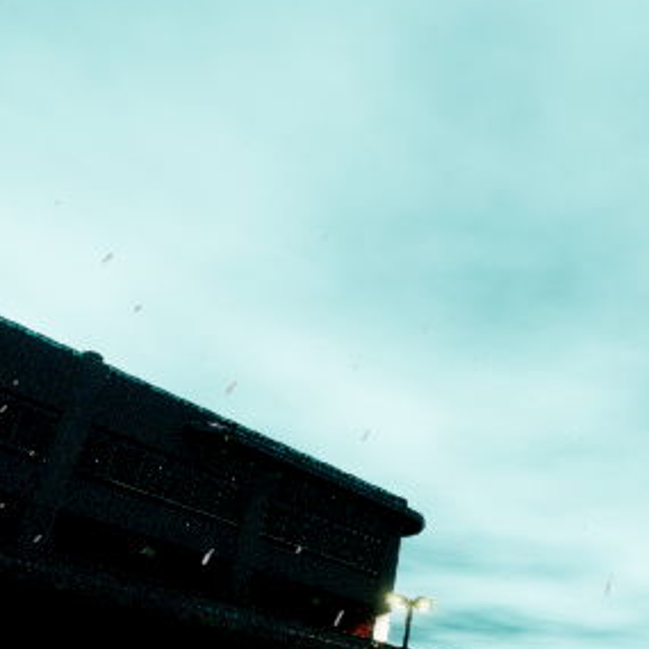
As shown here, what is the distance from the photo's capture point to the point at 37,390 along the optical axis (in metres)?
27.8

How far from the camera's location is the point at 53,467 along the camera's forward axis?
27.0 meters

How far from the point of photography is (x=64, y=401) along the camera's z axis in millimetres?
28262

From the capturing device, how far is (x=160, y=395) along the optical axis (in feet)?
101

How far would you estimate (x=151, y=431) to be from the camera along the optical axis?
29.9 meters

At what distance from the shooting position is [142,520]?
2848 cm

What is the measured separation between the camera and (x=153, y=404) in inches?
1194

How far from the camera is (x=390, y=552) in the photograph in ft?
115

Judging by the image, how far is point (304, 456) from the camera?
111ft
